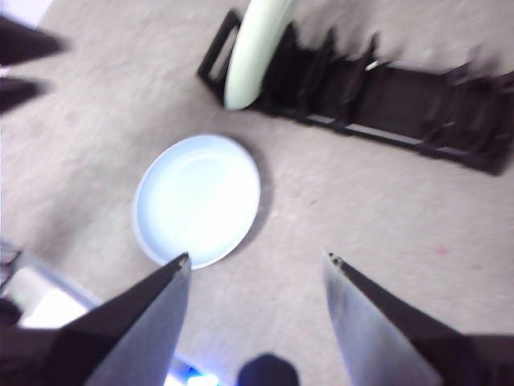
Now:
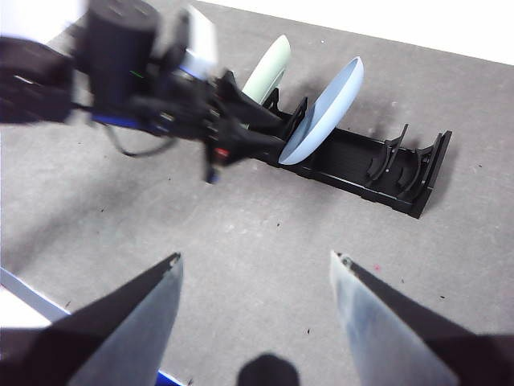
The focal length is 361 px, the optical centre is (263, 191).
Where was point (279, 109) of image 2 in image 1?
[304, 44]
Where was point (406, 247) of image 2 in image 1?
[481, 219]
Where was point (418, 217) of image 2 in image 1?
[498, 175]
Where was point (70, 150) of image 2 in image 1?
[87, 135]
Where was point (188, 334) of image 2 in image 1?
[226, 337]
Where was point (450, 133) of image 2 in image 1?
out of view
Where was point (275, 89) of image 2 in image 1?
[291, 23]
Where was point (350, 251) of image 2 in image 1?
[405, 230]
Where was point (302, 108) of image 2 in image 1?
[329, 44]
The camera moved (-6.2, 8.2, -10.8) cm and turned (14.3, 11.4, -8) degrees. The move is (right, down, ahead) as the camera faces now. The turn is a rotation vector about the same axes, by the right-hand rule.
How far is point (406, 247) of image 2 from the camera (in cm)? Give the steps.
Same point in image 1: (481, 219)
Lens distortion: small
With the camera's turn undone = (481, 219) rotated by (-14.3, -11.4, 8) degrees = (390, 331)
Shift in y = 331 − 247 = 84 px
Pixels from centre = 331 − 191 = 140 px
Depth = (focal length × move down − pixels from centre × move ahead) ÷ shift = (361 × 8.2 − 140 × (-10.8)) ÷ 84 = (2960.2 − (-1512)) ÷ 84 = 4472.2 ÷ 84 = 53.2 cm
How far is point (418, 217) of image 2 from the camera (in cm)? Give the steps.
Same point in image 1: (498, 175)
Lens distortion: small
With the camera's turn undone = (498, 175) rotated by (-14.3, -11.4, 8) degrees = (405, 289)
Shift in y = 289 − 217 = 72 px
Pixels from centre = 289 − 191 = 98 px
Depth = (focal length × move down − pixels from centre × move ahead) ÷ shift = (361 × 8.2 − 98 × (-10.8)) ÷ 72 = (2960.2 − (-1058.4)) ÷ 72 = 4018.6 ÷ 72 = 55.8 cm
